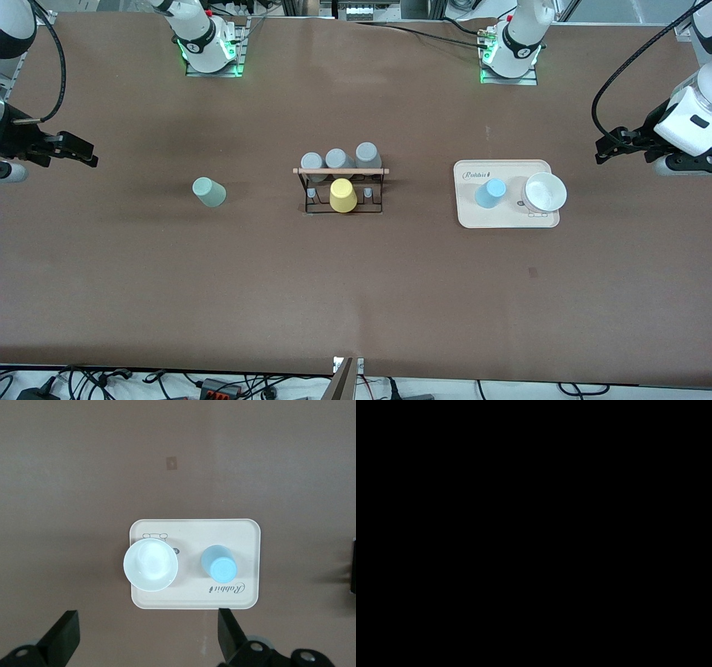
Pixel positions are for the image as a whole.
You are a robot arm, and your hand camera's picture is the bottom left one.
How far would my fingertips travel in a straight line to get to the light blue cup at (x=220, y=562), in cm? 33.4 centimeters
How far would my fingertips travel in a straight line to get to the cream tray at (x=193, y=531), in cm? 40.2 centimeters
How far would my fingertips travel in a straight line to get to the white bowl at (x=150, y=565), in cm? 39.0 centimeters
